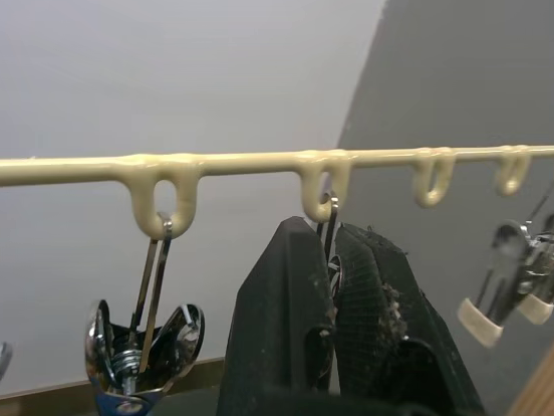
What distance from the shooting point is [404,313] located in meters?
0.067

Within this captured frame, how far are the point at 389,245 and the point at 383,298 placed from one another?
0.017 m

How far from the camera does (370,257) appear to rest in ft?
0.260

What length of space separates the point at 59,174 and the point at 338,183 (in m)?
0.069

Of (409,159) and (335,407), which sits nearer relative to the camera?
(335,407)

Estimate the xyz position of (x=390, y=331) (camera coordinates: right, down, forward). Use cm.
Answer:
(1.9, 2.0, 6.4)

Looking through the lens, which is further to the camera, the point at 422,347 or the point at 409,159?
the point at 409,159

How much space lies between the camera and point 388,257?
79mm

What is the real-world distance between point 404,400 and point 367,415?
0.060 feet

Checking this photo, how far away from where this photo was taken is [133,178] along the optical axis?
9.1 cm

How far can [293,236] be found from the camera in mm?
82

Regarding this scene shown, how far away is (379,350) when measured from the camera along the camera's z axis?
6.5 centimetres

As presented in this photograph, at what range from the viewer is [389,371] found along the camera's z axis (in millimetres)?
64

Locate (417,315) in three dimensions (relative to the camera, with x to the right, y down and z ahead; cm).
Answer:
(2.4, 1.9, 6.7)

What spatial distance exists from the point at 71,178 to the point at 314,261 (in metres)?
0.057

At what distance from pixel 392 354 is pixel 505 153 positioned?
0.124 m

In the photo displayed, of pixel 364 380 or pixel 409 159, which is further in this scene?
pixel 409 159

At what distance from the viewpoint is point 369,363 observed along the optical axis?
0.220 feet

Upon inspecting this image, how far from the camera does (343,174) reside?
0.364 ft

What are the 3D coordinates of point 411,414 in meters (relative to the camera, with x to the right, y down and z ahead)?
(0.017, 0.027, 0.050)

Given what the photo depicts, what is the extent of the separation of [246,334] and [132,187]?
1.80 inches
